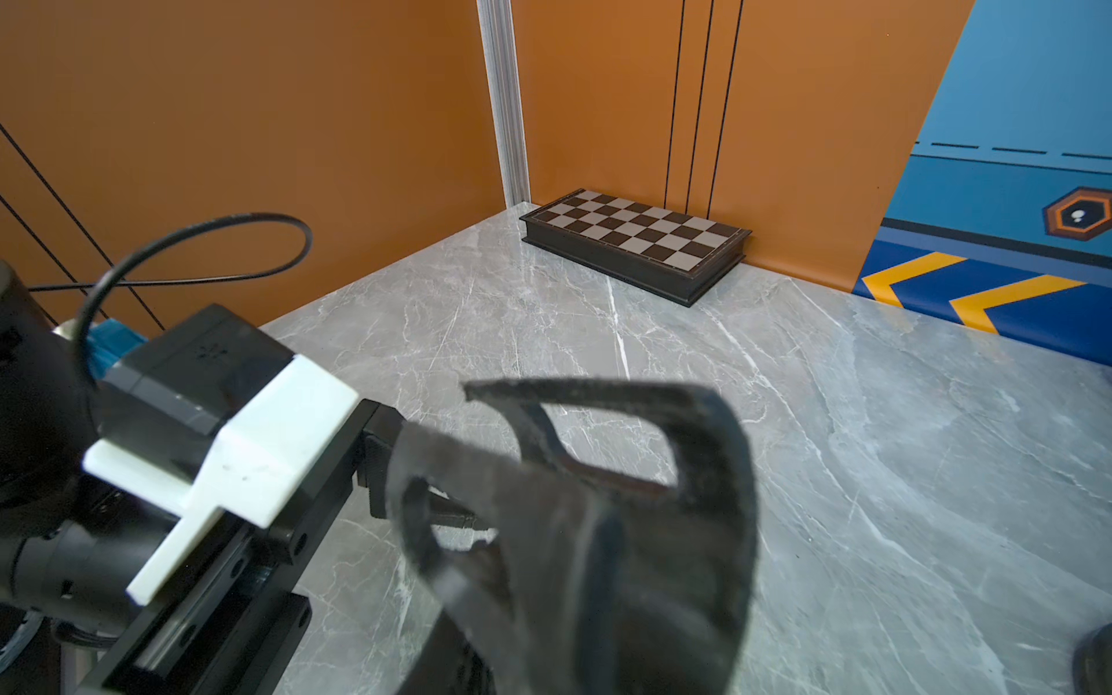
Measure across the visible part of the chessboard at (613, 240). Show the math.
True size: about 32.6 cm
Endpoints: (522, 216), (728, 270)
Size in pixels = sqrt((728 - 522)^2 + (270 - 216)^2) = 213 px
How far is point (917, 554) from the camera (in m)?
0.256
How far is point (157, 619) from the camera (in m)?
0.118
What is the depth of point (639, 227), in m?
0.575
